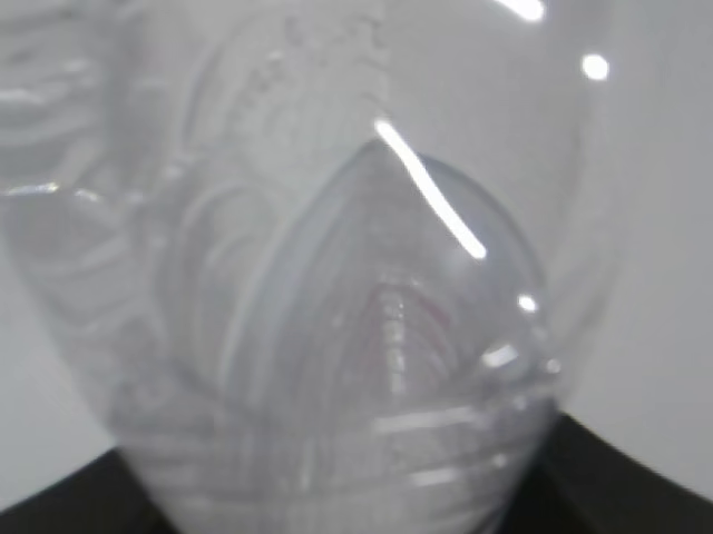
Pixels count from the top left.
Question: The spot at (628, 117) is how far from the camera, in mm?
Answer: 351 mm from the camera.

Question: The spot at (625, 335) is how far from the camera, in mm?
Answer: 303 mm from the camera.

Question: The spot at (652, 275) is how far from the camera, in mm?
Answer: 312 mm from the camera.

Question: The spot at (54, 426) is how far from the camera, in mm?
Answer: 322 mm from the camera.

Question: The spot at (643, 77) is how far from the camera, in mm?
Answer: 358 mm from the camera.

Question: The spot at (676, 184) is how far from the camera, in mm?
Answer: 330 mm from the camera.

